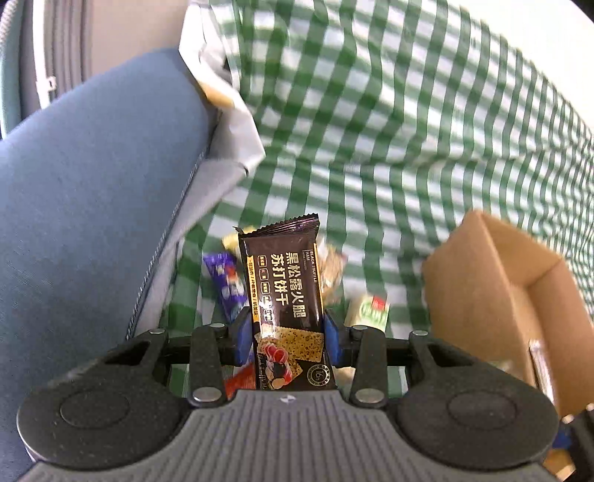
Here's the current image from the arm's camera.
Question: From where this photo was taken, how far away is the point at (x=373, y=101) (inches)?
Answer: About 16.1in.

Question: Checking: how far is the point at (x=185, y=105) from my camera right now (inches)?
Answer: Maybe 10.7in.

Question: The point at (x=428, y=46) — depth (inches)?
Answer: The point at (x=428, y=46) sits about 14.6in away.

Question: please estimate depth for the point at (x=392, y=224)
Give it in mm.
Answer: 427mm or so.

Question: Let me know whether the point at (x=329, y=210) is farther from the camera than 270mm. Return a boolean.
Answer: true

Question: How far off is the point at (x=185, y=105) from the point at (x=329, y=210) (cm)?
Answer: Estimated: 24.8cm.

